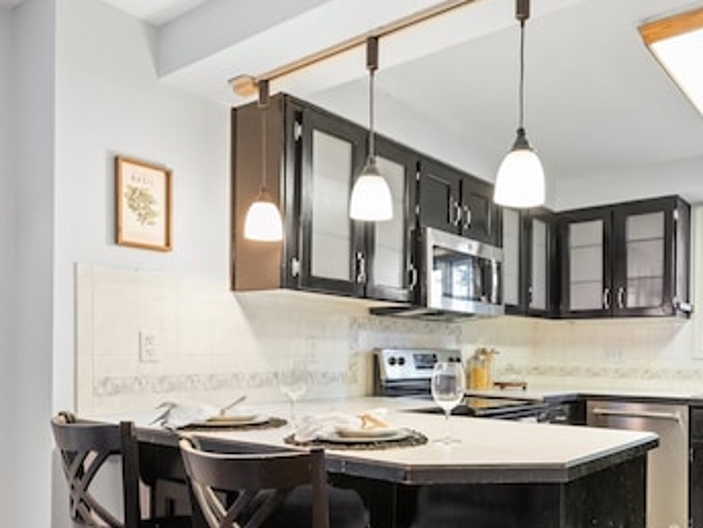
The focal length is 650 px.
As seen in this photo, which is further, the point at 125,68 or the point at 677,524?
the point at 677,524

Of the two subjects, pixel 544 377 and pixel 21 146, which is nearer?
pixel 21 146

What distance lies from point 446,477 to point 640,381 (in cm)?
362

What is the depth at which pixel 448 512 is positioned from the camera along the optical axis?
5.16 feet

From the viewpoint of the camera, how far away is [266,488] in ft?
4.15

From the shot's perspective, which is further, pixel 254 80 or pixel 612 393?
pixel 612 393

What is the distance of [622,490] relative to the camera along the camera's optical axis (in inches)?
66.3

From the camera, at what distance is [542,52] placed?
110 inches

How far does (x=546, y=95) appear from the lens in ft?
10.7

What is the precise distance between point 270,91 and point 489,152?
1.97 metres

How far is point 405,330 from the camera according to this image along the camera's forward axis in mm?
3924

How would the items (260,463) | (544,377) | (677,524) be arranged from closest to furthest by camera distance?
(260,463) → (677,524) → (544,377)

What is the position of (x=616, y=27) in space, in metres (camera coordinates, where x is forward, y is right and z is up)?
(2.54, 1.04, 0.92)

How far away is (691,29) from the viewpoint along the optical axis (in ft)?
7.51

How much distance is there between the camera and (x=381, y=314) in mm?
3717

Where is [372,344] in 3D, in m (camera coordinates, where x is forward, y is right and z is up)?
(3.69, 0.13, -0.47)

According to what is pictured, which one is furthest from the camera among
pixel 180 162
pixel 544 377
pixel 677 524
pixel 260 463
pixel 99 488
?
pixel 544 377

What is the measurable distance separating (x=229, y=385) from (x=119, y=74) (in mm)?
1304

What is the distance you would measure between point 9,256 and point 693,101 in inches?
113

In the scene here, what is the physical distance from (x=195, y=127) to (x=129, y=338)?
0.93 metres

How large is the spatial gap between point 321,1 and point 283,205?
0.89 m

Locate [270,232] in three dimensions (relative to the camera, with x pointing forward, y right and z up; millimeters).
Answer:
(2434, -281, 107)

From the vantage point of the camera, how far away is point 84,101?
8.33ft
